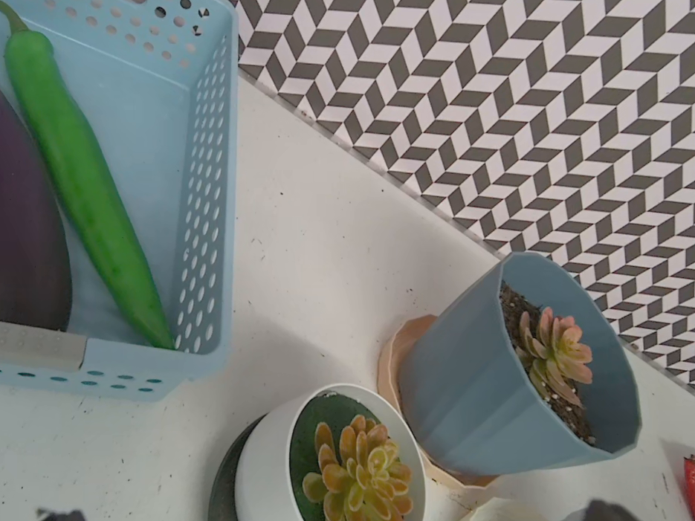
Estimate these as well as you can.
**By how much does the camera's distance to the spot at (653, 432) exceed its distance to the spot at (73, 222)? Tell me briefly.**
Roughly 13.1 inches farther from the camera.

**By how much does the camera's distance to the spot at (482, 99) exceed its distance to the spot at (309, 293)? Tell me briefly.**
Roughly 3.1 inches farther from the camera.

**Let me know the depth of the spot at (586, 322). Tell me briefly.**
16.1 inches from the camera.

**depth from camera for the spot at (279, 212)
Tell me briefly.**
I'd say 18.0 inches.

**Checking: how far is the spot at (351, 277) from my camera right now? Tell me briefly.**
Maybe 18.6 inches.

